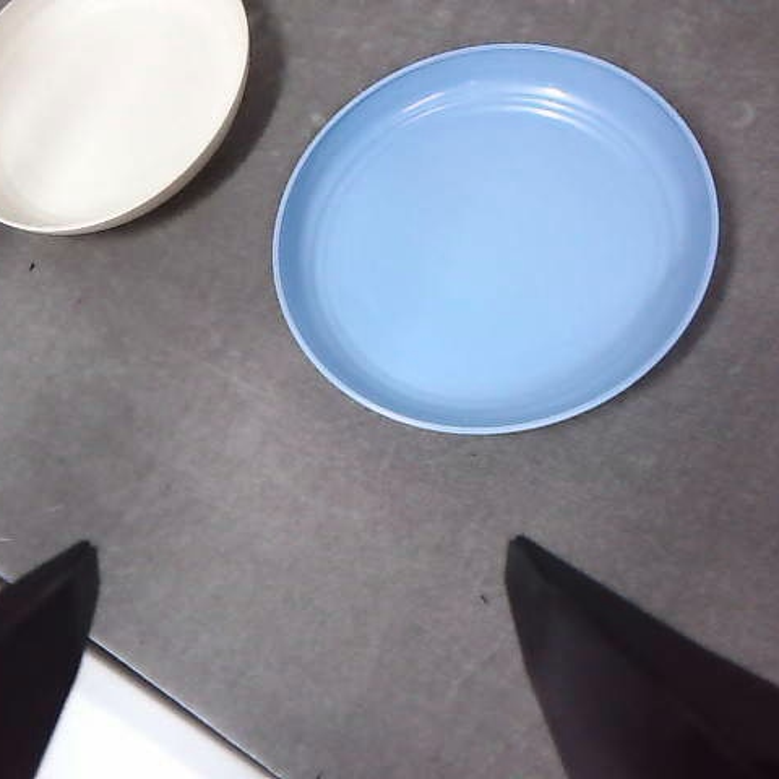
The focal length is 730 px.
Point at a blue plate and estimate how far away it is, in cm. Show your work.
Position in the image: (499, 236)
Edge pixels: (273, 239), (719, 239)
Apparent span = 719 - 273 = 446 px
Real span ≈ 20.1 cm
Depth = focal length · real span / apparent span = 730 · 20.1 / 446 = 32.9 cm
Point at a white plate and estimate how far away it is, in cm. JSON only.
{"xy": [98, 109], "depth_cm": 45.3}
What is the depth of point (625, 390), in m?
0.327
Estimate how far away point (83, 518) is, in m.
0.378
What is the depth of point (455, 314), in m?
0.355
